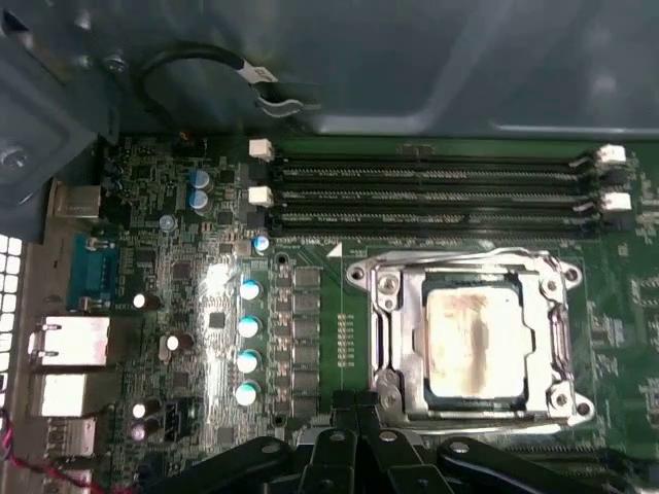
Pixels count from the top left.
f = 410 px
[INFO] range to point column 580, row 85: 14.7 cm
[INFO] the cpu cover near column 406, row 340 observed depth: 16.6 cm
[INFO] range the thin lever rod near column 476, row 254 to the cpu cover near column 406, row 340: 4.8 cm
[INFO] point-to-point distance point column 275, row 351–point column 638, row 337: 15.7 cm
